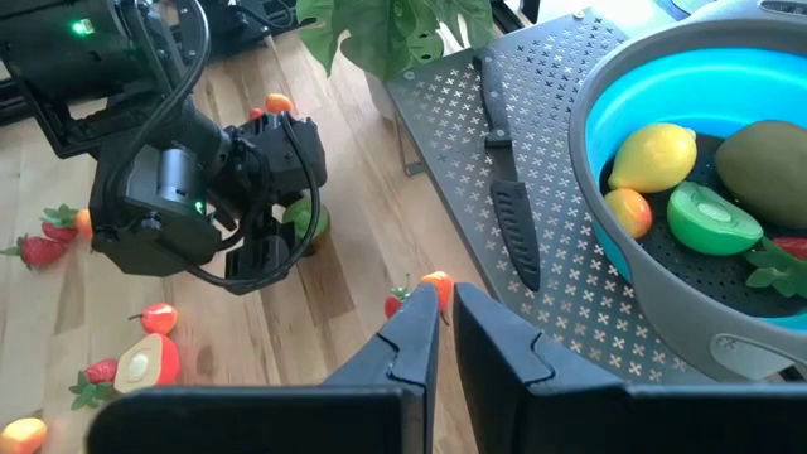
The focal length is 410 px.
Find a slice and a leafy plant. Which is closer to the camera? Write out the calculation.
Slice: at (715, 228), depth ≈ 22.6 cm
Leafy plant: at (394, 43), depth ≈ 32.8 cm
Compare the depths: 22.6 < 32.8
Closer: slice
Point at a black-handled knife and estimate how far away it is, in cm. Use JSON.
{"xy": [508, 191], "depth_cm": 28.8}
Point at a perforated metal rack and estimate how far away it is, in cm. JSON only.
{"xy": [584, 309], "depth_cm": 25.0}
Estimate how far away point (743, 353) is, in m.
0.16
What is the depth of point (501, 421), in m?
0.07
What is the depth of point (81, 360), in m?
0.40
